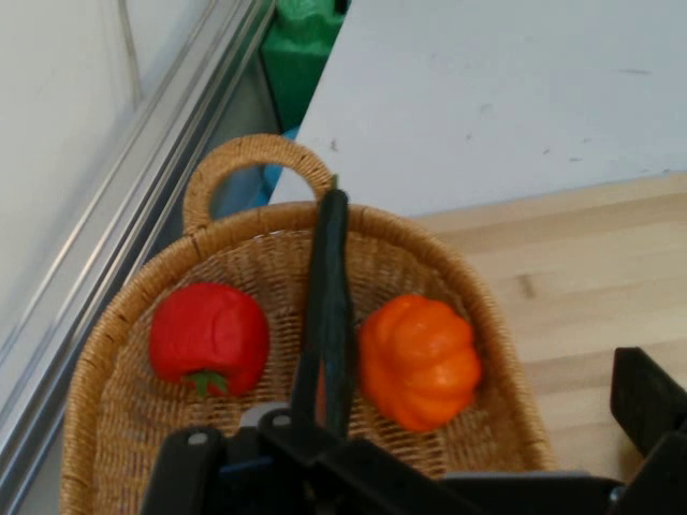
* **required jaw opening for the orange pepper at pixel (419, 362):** 7.7 cm.
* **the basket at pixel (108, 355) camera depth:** 40.8 cm.
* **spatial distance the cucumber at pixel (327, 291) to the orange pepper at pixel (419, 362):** 7.2 cm.
